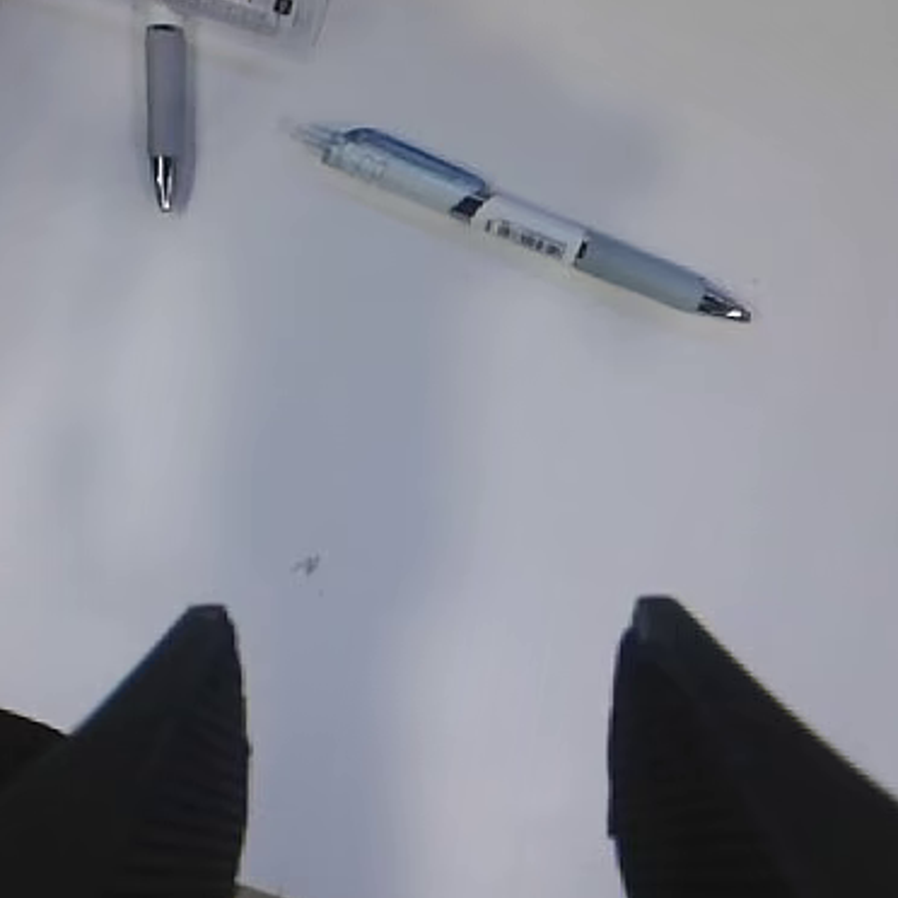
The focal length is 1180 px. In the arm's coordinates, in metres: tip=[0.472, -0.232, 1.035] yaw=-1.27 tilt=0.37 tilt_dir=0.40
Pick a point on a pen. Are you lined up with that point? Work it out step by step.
Pen: pixel (363, 153)
Going straight down, the gripper lands at: (435, 423)
Error right in the picture ≈ -0.021 m
Error up in the picture ≈ 0.083 m
Picture right, in the arm's axes = (cos(yaw), sin(yaw)) = (cos(-1.27), sin(-1.27)) = (0.296, -0.955)
Picture up, in the arm's axes = (-sin(yaw), cos(yaw)) = (0.955, 0.296)
Move = error right × picture right + error up × picture up = -0.021 × (0.296, -0.955) + 0.083 × (0.955, 0.296) = (0.073, 0.045) m
Target = tip + move = (0.472, -0.232) + (0.073, 0.045) = (0.545, -0.187) m
Length of the move = √(0.073² + 0.045²) = 0.086 m
Lined up (within 0.02 m)? 0.086 ≥ 0.02, so no
